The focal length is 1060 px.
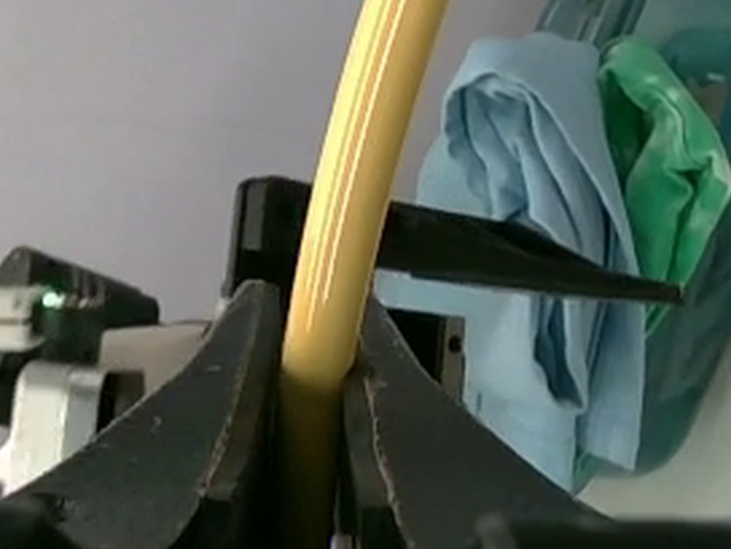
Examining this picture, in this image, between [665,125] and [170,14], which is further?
[170,14]

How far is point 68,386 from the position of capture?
278 mm

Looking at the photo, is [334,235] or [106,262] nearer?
[334,235]

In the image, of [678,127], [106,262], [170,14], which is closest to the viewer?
[678,127]

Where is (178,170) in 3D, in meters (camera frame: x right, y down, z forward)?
(-0.150, -0.084, 0.839)

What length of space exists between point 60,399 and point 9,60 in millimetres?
561

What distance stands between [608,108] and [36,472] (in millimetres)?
403

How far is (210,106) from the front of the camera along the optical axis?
0.824 m

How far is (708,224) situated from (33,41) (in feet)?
1.639

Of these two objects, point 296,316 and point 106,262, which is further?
point 106,262

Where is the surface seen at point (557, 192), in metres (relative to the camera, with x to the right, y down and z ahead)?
(0.101, -0.044, 0.558)

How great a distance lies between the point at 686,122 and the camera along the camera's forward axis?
0.548 m

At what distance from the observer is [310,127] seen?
85.5 centimetres

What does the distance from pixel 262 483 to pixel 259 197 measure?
210 mm

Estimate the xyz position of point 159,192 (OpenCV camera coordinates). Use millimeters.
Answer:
(-166, -67, 842)

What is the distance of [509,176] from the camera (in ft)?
1.912

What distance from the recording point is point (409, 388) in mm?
108

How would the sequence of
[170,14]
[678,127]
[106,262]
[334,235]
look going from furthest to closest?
[106,262], [170,14], [678,127], [334,235]

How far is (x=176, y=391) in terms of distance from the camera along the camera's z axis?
0.104 m

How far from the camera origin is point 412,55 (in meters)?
0.096

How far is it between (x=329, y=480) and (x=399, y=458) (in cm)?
2.3

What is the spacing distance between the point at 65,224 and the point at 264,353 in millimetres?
748

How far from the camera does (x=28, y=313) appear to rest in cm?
29.0
